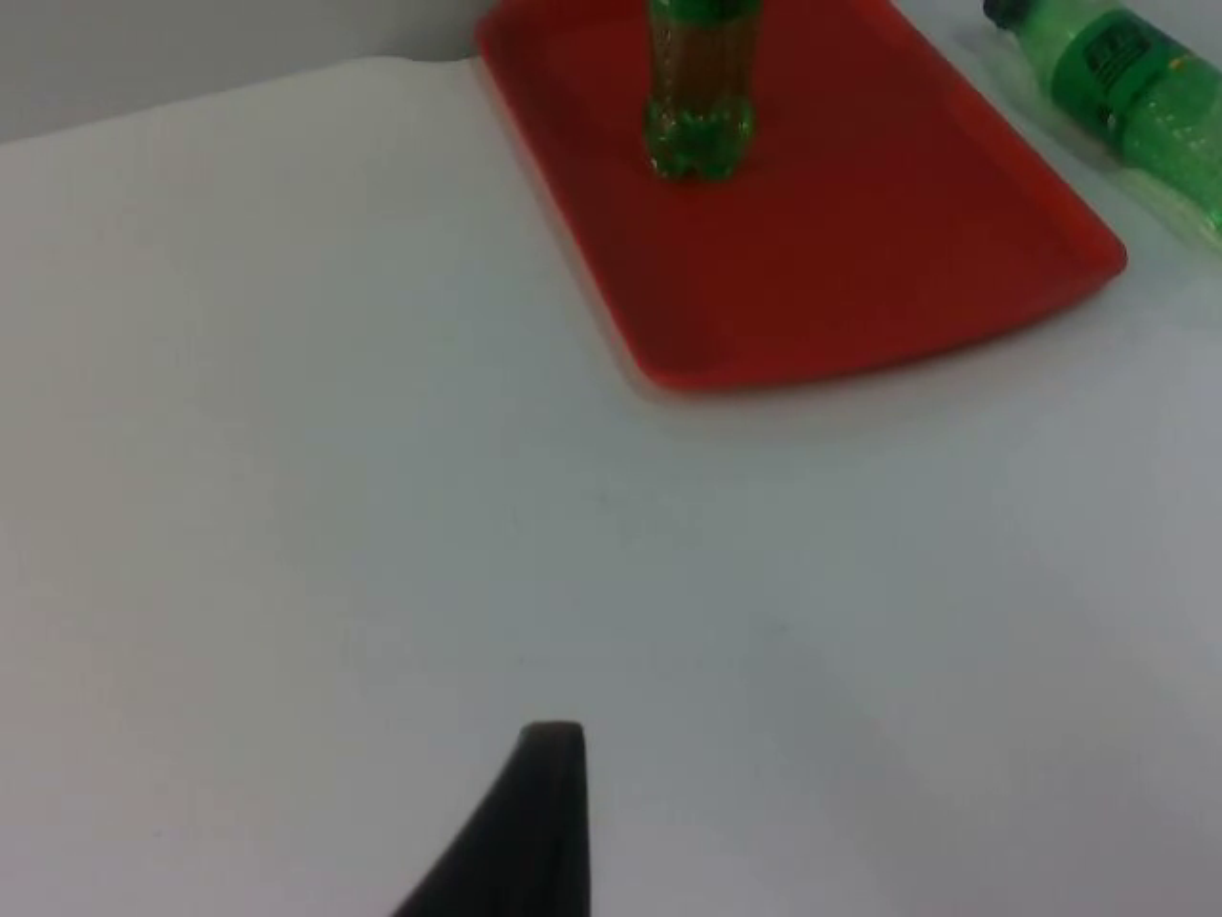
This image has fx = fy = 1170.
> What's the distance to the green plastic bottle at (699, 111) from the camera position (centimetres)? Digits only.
61.2
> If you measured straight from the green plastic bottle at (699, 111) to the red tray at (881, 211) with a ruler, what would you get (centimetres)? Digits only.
11.0
